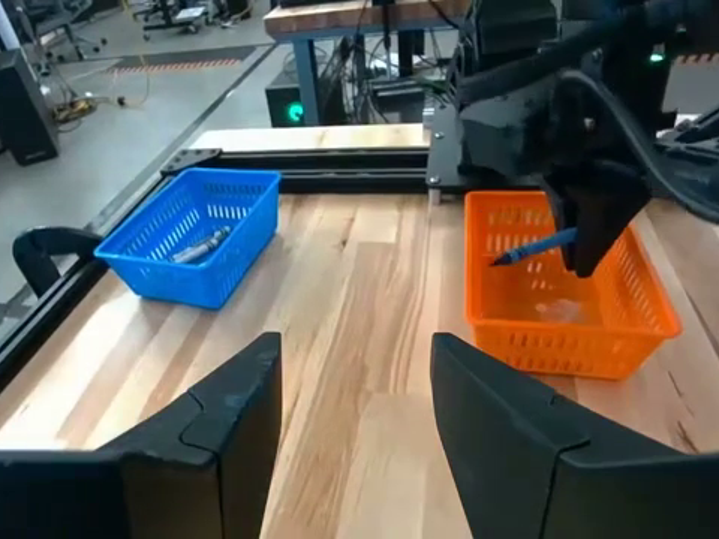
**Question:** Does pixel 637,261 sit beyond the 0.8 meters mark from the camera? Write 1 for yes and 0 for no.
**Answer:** 0

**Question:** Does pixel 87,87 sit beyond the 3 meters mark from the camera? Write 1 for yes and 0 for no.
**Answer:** 1

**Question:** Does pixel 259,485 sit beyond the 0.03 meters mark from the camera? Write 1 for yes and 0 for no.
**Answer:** 1

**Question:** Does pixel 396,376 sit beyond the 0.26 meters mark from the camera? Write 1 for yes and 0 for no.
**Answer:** 1

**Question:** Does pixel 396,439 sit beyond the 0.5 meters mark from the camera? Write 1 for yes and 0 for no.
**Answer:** 0

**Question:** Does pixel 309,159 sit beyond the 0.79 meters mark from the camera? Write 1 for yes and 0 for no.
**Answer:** 0

